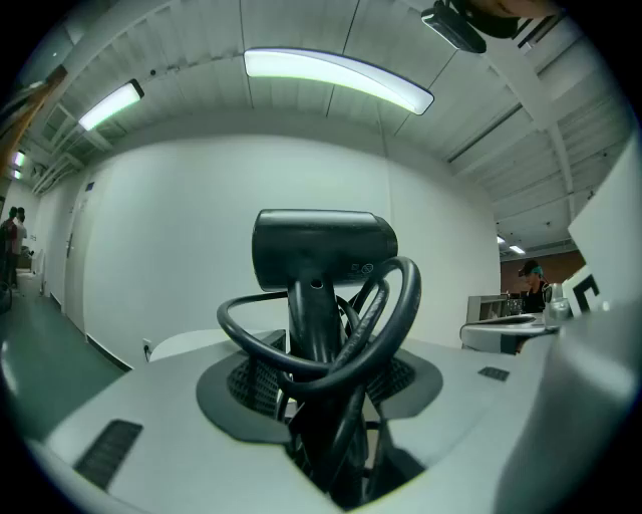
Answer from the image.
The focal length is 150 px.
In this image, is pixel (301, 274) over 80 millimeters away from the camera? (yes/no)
Yes
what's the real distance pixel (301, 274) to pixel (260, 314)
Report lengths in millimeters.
916 millimeters
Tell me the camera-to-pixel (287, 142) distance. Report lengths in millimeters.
1071 millimeters
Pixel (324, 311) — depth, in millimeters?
99 millimeters
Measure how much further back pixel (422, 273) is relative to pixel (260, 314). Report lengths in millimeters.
237 millimeters
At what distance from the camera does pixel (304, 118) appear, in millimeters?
1137 millimeters
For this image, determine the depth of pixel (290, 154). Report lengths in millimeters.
1058 millimeters
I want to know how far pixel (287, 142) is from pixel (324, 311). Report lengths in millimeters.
1418 millimeters
